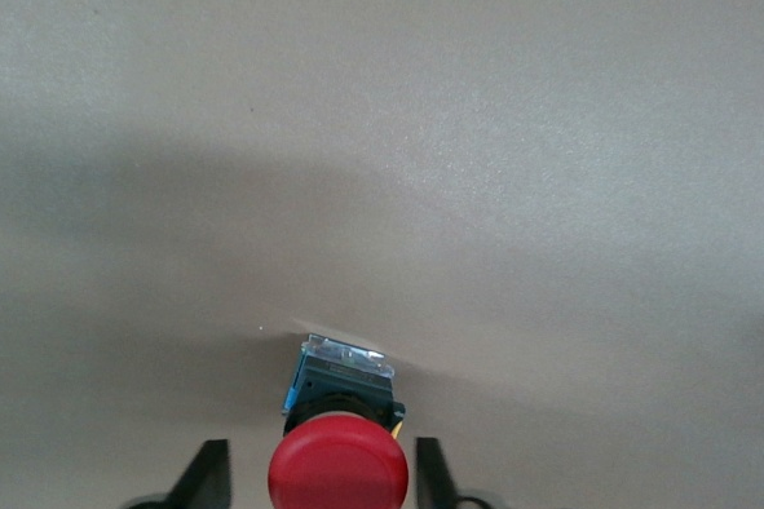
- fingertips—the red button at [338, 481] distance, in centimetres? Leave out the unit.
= 3.3
